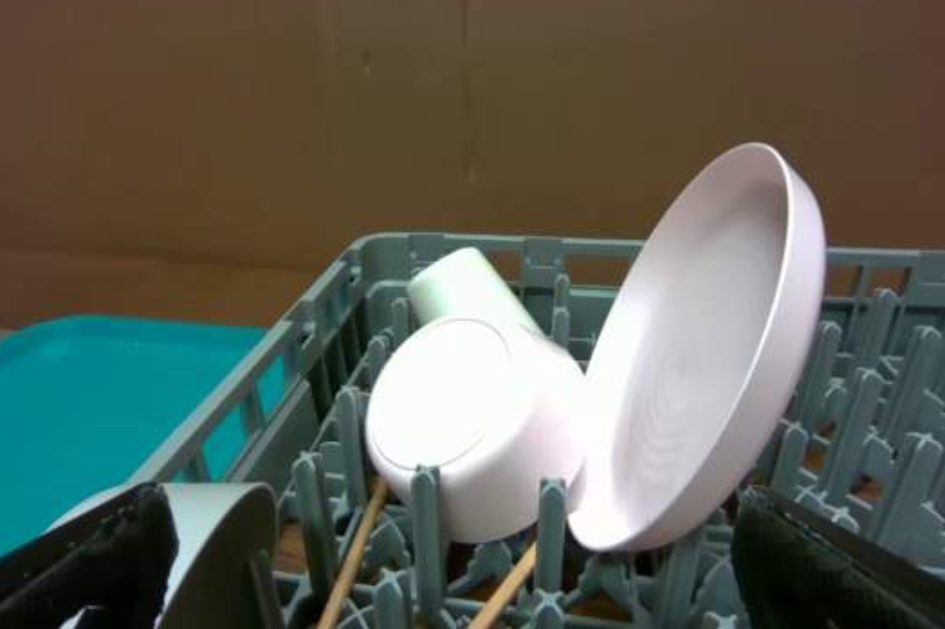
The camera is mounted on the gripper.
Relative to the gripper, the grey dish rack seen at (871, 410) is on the right.
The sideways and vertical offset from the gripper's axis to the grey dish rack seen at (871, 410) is 8.6 in to the right and 4.2 in down.
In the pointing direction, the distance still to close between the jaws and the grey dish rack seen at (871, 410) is 7.2 in.
